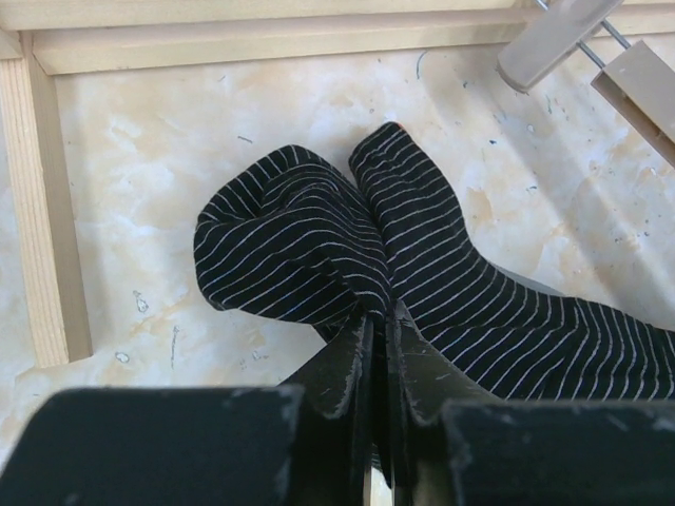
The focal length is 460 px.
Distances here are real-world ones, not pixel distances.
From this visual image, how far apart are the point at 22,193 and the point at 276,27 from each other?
0.423ft

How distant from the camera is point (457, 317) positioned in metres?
0.196

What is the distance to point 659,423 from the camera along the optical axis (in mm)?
30

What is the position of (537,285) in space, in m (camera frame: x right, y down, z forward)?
(0.110, 0.018, 0.240)

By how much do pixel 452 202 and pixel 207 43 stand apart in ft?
0.441

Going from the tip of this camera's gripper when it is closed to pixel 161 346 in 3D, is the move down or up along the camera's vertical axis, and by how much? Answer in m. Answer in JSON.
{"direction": "down", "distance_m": 0.023}

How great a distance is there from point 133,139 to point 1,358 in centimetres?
11.1

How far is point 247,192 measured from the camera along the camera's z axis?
191 millimetres

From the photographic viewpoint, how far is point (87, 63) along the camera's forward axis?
214mm

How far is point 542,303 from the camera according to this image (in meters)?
0.215

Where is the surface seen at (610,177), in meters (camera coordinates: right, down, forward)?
(0.160, -0.044, 0.253)

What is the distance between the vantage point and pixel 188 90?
0.752ft

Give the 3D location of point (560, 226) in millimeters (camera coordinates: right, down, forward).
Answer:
(126, -15, 246)

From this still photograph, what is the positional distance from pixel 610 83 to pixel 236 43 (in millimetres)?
172

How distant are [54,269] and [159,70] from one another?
0.106m

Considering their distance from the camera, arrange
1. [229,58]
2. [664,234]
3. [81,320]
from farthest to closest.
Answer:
1. [664,234]
2. [229,58]
3. [81,320]

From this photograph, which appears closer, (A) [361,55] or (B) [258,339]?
(B) [258,339]

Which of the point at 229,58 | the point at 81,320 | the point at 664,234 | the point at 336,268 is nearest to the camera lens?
the point at 336,268

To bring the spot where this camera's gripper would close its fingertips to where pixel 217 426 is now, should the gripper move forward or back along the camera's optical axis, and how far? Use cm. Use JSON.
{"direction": "back", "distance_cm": 10.9}

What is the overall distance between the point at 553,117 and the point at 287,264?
0.615 ft

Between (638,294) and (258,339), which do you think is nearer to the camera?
(258,339)

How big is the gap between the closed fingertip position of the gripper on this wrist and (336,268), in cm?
2.2

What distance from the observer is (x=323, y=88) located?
23.8 centimetres

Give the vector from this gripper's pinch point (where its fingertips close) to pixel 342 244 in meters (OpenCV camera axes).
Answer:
(-0.012, -0.022, 0.010)

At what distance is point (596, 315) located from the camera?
8.50 inches

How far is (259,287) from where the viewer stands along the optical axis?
6.67 inches
